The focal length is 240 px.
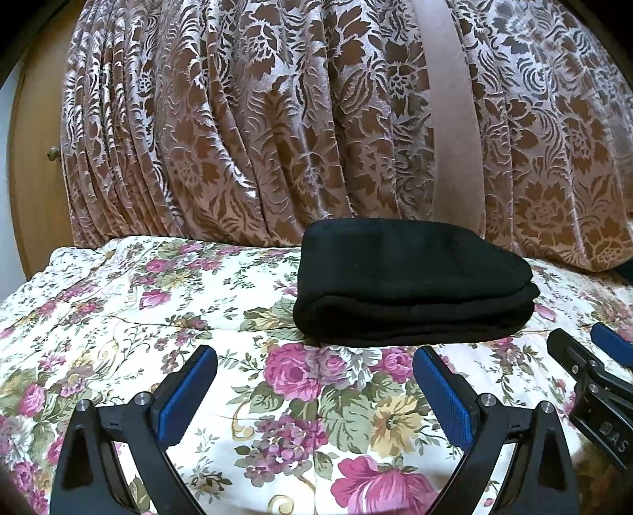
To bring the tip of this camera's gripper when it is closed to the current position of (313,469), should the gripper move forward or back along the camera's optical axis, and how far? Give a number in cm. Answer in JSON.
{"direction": "back", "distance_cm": 1.8}

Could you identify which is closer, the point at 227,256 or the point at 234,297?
the point at 234,297

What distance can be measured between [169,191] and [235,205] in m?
0.188

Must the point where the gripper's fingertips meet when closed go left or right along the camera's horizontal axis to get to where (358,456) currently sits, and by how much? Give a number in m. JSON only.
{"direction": "right", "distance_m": 0.028}

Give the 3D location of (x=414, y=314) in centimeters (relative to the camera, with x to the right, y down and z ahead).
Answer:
(9.0, 3.6, 20.4)

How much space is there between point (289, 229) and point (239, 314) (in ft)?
0.901

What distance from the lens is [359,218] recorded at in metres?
0.364

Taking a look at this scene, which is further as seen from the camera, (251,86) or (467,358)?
(251,86)

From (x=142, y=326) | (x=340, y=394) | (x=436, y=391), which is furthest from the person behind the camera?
(x=142, y=326)

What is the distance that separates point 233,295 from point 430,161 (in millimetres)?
415

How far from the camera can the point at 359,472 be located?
10.8 cm

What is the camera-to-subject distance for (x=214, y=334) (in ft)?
0.746

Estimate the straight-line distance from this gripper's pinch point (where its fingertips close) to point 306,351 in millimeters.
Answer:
85

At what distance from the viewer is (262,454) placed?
120mm

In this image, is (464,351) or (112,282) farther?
(112,282)

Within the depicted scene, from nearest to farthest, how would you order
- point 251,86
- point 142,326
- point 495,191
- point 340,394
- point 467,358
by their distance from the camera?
point 340,394 → point 467,358 → point 142,326 → point 251,86 → point 495,191

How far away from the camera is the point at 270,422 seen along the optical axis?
0.144m

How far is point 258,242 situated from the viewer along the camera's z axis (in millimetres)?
517

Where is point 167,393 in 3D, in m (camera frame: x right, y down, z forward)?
(-0.053, 0.042, 0.067)

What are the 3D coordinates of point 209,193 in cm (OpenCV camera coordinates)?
(-21.5, -16.8, 44.5)

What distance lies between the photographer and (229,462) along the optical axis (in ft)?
0.363

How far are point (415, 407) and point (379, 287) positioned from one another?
0.106m

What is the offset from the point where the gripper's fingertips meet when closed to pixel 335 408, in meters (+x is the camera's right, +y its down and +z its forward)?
(0.015, 0.062, 0.026)

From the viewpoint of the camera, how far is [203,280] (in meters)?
0.343

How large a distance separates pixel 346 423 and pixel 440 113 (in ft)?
1.504

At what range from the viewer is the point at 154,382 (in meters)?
0.165

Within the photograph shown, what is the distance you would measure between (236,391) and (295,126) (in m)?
0.414
